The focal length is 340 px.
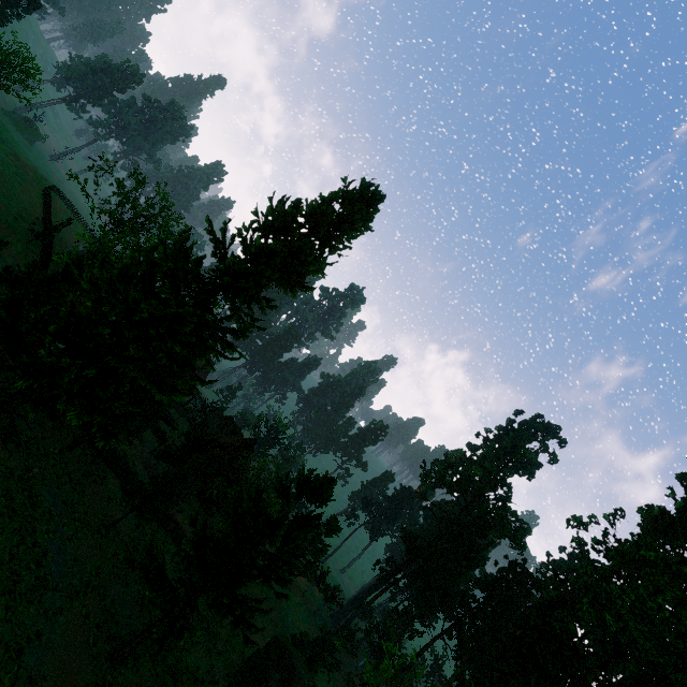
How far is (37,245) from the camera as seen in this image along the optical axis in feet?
134

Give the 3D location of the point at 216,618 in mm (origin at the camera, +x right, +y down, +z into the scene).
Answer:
(-10473, 22669, 28281)

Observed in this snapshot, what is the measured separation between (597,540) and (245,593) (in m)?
35.3

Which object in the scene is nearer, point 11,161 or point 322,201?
point 322,201

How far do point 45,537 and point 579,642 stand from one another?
44.0 meters

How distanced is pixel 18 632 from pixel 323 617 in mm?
50316

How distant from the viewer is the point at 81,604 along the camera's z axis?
1795 cm

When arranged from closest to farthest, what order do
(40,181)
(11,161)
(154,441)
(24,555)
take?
(24,555), (154,441), (11,161), (40,181)

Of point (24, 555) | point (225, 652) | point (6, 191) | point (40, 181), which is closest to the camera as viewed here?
point (24, 555)

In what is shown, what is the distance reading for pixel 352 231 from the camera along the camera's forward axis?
17.2 meters

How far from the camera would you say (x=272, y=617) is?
38250 mm

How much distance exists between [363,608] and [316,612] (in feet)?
24.1

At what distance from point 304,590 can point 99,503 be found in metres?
44.7

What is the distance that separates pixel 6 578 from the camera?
51.9 ft

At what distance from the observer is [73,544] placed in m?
19.7

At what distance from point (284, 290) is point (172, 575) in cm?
2483

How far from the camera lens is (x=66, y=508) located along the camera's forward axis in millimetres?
20750

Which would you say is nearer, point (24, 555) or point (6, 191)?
point (24, 555)

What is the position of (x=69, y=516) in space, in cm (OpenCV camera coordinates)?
(-1644, 1039, 2059)

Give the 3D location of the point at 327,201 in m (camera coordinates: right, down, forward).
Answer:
(-0.77, -7.03, 16.98)

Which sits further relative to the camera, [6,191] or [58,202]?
[58,202]

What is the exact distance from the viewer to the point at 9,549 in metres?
16.6

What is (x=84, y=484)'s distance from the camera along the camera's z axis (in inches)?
919
